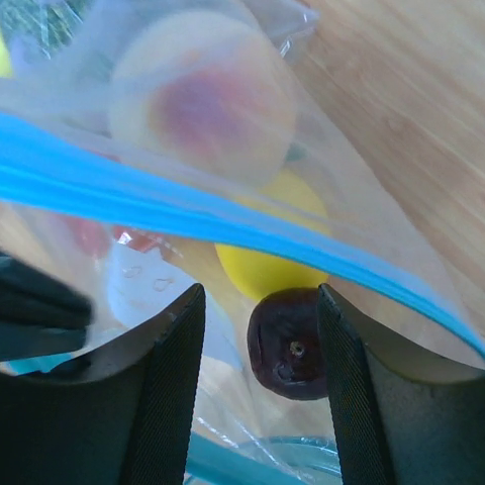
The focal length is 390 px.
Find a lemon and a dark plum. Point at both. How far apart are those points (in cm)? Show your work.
Lemon: pixel (272, 272), depth ≈ 20.0 cm
Dark plum: pixel (283, 341), depth ≈ 17.4 cm
Offset in the image plane ≈ 2.9 cm
Depth offset = 20.0 − 17.4 = 2.6 cm
Total distance = √(offset in the image plane² + depth offset²) = √(2.9² + 2.6²) = 3.9 cm
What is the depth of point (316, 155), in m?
0.26
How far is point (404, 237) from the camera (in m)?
0.24
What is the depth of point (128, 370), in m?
0.07
